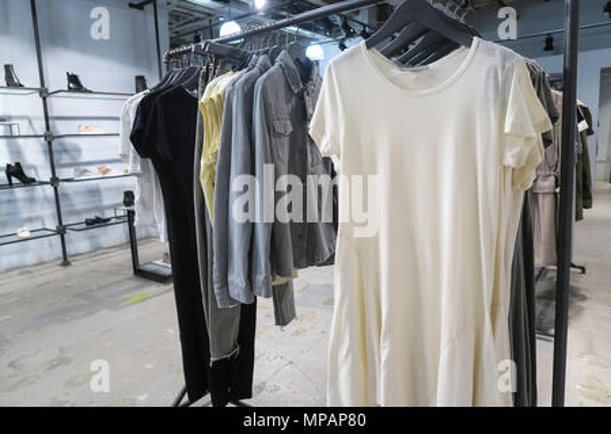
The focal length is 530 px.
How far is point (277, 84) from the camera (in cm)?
148.7
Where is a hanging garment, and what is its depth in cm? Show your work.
Pixel: (427, 223)
Edge pixels: (413, 404), (440, 60)
Span in the image = √((440 - 413)² + (404 - 60)²) = 345 px
Physical span ≈ 77.1 cm
Depth = focal length × physical span / span in the image = 530 × 77.1 / 345 = 118.4 cm
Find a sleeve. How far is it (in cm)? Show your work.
Pixel: (262, 198)
Edge pixels: (260, 79), (262, 296)
Span in the image = √((262 - 260)² + (296 - 79)²) = 217 px
Physical span ≈ 58.9 cm
Depth = focal length × physical span / span in the image = 530 × 58.9 / 217 = 143.9 cm
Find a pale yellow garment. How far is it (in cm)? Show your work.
Pixel: (212, 133)
Edge pixels: (211, 220), (219, 76)
Span in the image = √((219 - 211)² + (220 - 76)²) = 144 px
Physical span ≈ 41.9 cm
Depth = focal length × physical span / span in the image = 530 × 41.9 / 144 = 154.2 cm
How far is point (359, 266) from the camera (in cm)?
123.6
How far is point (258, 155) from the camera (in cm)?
143.9
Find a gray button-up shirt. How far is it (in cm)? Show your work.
Pixel: (227, 197)
Edge pixels: (227, 305), (262, 56)
Span in the image = √((262 - 227)² + (305 - 56)²) = 251 px
Physical span ≈ 69.8 cm
Depth = focal length × physical span / span in the image = 530 × 69.8 / 251 = 147.4 cm
